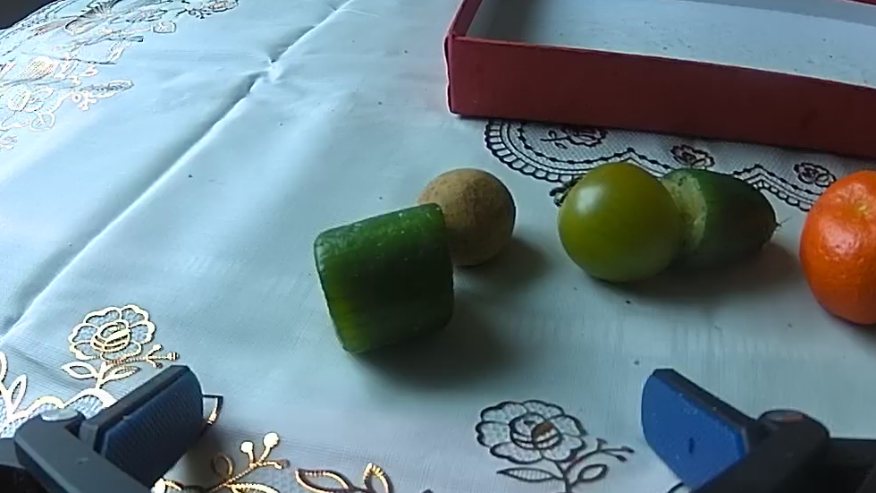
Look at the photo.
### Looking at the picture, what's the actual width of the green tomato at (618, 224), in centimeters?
3.3 centimeters or so.

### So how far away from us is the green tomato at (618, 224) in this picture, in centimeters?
About 17.7 centimeters.

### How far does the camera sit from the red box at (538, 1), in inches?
Looks like 15.2 inches.

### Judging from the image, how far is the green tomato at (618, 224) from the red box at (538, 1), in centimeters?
I get 24.9 centimeters.

